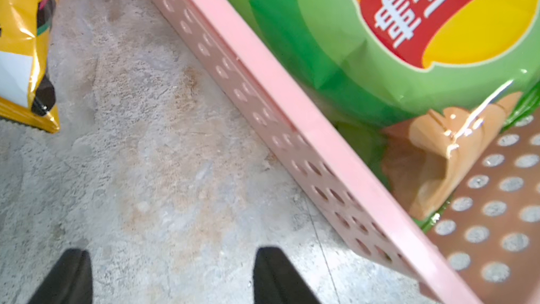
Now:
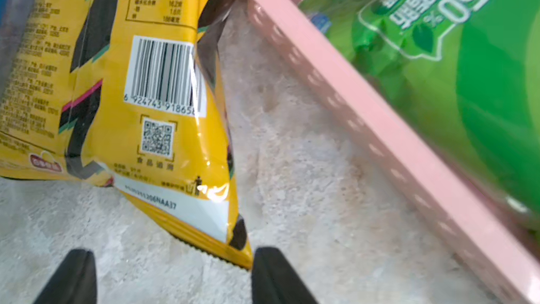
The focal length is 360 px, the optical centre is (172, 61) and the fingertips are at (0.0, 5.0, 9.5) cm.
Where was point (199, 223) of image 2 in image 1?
out of view
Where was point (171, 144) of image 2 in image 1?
out of view
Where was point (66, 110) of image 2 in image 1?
out of view
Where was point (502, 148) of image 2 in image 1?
[280, 29]
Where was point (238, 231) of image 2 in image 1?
[43, 92]
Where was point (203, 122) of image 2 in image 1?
out of view
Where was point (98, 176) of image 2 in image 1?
out of view
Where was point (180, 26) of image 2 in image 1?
out of view
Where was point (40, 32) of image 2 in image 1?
out of view
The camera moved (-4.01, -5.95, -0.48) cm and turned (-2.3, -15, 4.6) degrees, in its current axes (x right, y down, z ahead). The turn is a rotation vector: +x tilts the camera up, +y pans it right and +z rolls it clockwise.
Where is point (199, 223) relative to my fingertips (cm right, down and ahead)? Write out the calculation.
Match in image 1: out of view, so can't triangulate
Depth by eye ~ 15.5 cm
Right of the camera ~ 1.2 cm
Down from the camera ~ 6.5 cm
Offset = (right, down, depth) - fingertips = (1.2, 6.5, 15.5) - (0.0, 5.0, 9.5) = (1.2, 1.5, 6.0) cm
Between the fingers? no
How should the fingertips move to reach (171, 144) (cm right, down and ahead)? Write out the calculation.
Match in image 1: out of view, so can't triangulate
Depth by eye ~ 15.0 cm
Right of the camera ~ 0.0 cm
Down from the camera ~ 3.2 cm
Offset = (right, down, depth) - fingertips = (0.0, 3.2, 15.0) - (0.0, 5.0, 9.5) = (0.0, -1.8, 5.5) cm
Between the fingers? no
